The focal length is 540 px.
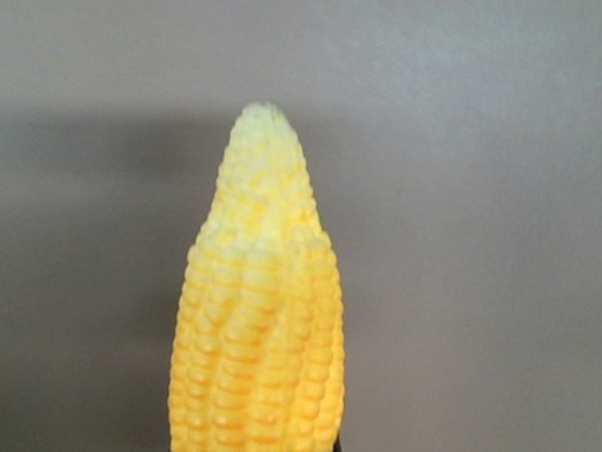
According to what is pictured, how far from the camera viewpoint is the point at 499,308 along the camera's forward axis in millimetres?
294

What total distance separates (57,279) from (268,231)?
0.224 metres

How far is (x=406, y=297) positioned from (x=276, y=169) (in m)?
0.188

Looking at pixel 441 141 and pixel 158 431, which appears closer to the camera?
pixel 441 141

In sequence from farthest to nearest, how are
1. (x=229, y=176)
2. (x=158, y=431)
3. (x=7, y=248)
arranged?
(x=158, y=431) → (x=7, y=248) → (x=229, y=176)

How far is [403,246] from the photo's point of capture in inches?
11.31

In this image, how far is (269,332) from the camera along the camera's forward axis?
11.3 cm

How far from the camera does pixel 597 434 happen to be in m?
0.308

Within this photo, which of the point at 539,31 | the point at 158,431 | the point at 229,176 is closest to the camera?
the point at 229,176

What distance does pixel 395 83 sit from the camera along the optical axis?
27.0 cm

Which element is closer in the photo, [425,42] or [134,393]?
[425,42]

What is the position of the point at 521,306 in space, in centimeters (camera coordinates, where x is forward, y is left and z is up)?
(29.3, -12.1, -4.4)

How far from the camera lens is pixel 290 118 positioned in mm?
275

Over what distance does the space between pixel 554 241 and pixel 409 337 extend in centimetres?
9.3

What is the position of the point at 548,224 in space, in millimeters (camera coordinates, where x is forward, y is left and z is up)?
(283, -131, 0)

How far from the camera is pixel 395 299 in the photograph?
29.4 cm

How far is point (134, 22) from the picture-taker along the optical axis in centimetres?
26.7

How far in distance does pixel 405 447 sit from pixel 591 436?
0.360 ft

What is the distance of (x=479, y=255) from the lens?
28.7 centimetres

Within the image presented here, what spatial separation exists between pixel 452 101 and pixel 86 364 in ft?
0.821

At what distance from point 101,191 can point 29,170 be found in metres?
0.040

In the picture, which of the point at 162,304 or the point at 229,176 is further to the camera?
the point at 162,304

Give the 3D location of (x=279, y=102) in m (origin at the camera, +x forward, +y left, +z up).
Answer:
(0.274, 0.011, 0.062)
